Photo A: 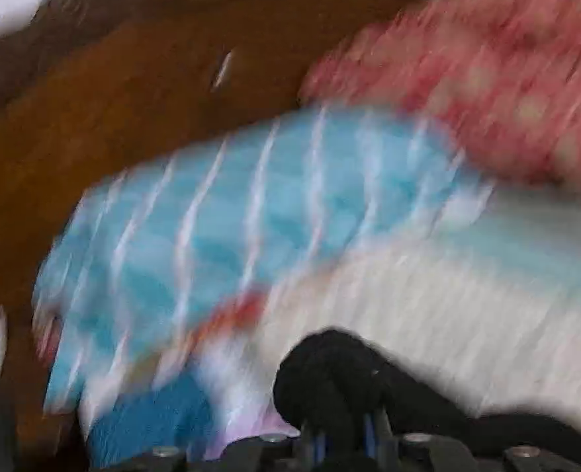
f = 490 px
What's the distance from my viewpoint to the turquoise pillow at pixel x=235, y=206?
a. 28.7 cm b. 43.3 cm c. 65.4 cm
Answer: c. 65.4 cm
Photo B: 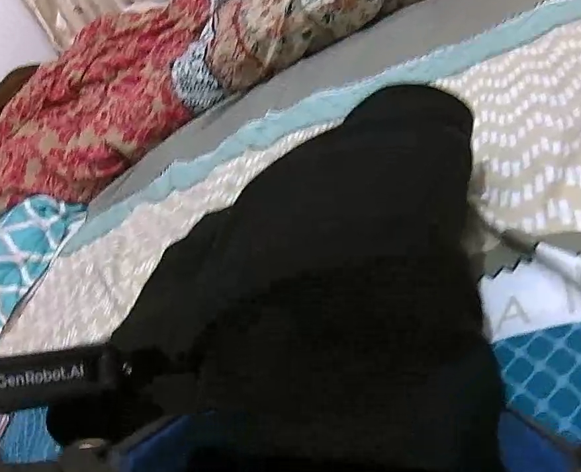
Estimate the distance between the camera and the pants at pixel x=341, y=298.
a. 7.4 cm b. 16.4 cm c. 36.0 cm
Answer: b. 16.4 cm
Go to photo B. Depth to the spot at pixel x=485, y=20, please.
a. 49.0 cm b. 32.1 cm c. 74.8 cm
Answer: a. 49.0 cm
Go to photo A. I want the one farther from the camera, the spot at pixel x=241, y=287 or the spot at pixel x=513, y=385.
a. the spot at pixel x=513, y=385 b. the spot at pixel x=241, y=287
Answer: b. the spot at pixel x=241, y=287
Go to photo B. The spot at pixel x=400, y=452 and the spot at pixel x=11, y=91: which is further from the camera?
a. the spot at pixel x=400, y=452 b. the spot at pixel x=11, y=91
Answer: b. the spot at pixel x=11, y=91
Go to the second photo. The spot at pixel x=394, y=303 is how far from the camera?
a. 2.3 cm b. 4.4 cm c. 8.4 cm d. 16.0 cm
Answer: d. 16.0 cm
